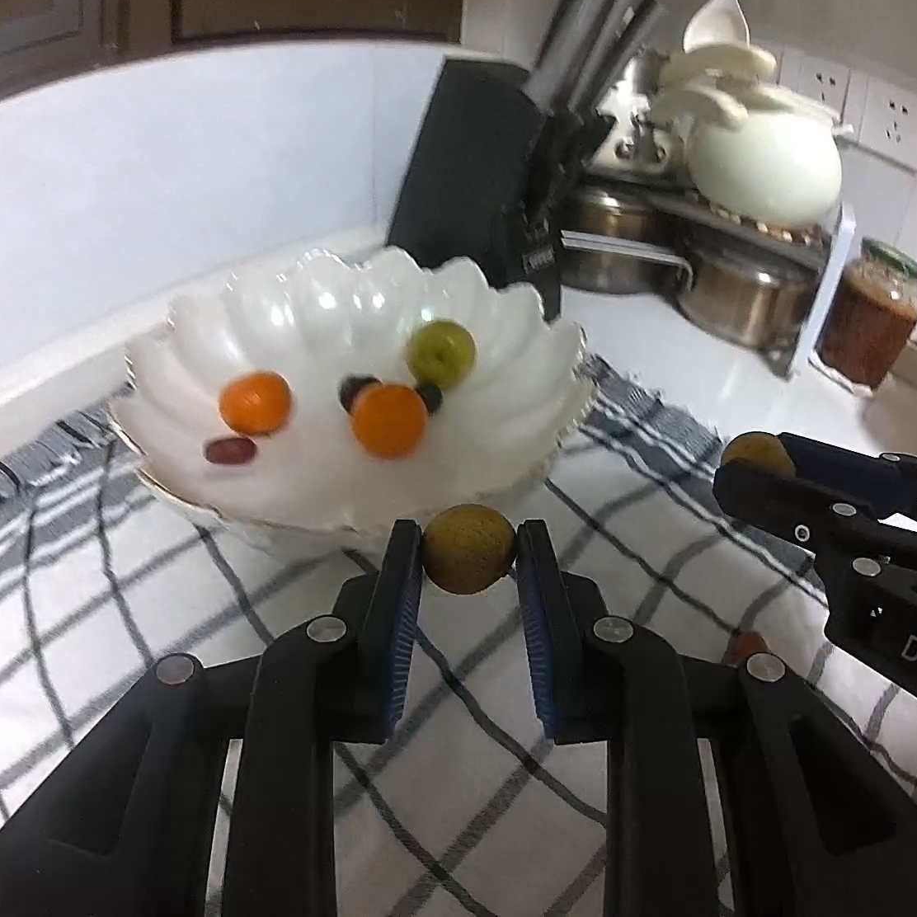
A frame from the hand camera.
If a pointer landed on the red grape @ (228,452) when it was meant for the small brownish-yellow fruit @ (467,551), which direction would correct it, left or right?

Right

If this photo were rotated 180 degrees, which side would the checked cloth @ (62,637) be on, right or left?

Right

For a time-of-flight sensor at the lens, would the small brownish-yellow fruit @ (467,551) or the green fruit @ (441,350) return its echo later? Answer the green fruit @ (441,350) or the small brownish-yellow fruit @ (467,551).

The green fruit

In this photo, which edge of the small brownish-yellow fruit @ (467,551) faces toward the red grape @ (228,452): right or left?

Left

